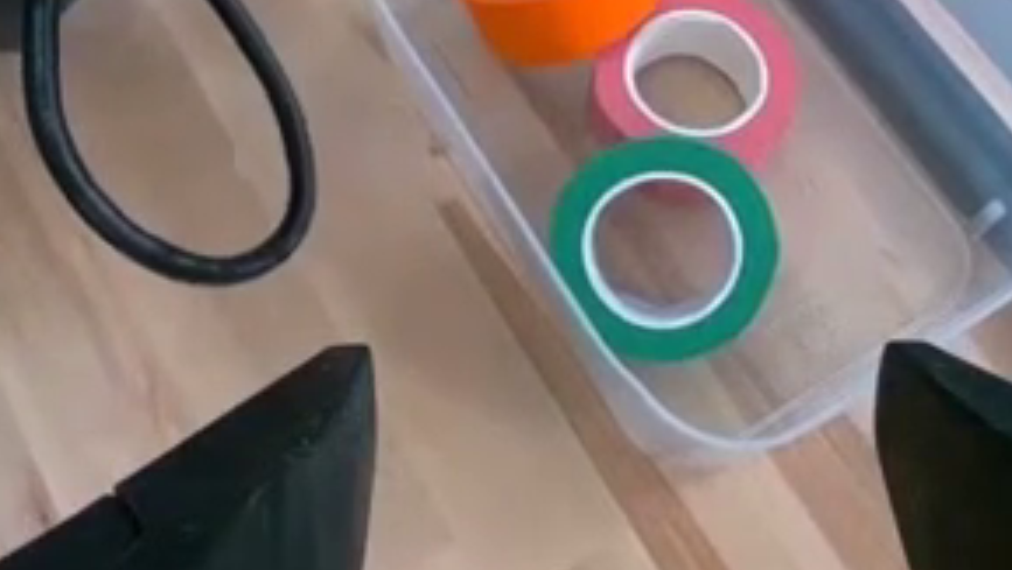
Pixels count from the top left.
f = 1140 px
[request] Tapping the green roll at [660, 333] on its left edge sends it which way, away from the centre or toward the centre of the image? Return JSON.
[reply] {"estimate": "away from the centre"}
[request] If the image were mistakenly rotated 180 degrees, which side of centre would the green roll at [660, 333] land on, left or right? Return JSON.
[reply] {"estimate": "left"}
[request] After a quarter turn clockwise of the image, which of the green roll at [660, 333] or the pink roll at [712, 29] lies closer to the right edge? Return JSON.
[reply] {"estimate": "the pink roll"}
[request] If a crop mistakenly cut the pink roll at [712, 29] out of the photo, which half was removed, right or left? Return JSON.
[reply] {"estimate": "right"}
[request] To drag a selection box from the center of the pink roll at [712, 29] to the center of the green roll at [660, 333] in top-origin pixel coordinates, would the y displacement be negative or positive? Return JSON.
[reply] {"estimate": "positive"}
